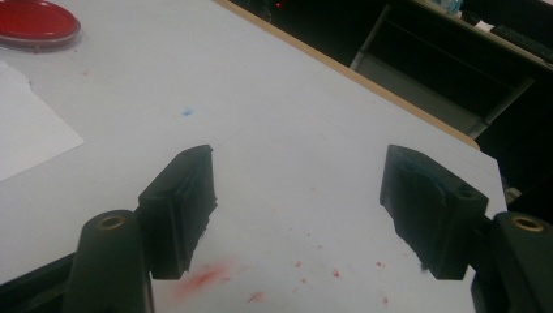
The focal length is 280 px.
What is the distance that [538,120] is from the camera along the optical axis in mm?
1392

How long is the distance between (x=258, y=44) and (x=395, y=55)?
135.9 centimetres

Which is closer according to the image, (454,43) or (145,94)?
(145,94)

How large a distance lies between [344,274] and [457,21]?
1.25 metres

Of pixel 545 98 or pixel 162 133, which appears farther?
pixel 545 98

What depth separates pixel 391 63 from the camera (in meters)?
1.56

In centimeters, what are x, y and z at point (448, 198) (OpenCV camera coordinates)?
(4.2, 1.0, 6.9)

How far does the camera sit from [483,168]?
38.0cm

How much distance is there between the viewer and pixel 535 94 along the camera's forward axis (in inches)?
52.88

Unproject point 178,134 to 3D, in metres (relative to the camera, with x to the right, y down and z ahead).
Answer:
(-0.080, -0.017, 0.232)

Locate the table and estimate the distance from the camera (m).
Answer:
(274, 118), 0.297 m

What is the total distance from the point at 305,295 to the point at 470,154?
0.35 m

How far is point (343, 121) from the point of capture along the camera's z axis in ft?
1.11

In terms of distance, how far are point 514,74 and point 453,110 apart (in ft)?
0.95

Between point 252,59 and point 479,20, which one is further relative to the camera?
point 479,20

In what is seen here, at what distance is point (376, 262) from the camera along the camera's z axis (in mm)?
207

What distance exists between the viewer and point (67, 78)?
235 millimetres

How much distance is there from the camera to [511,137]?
147.8cm
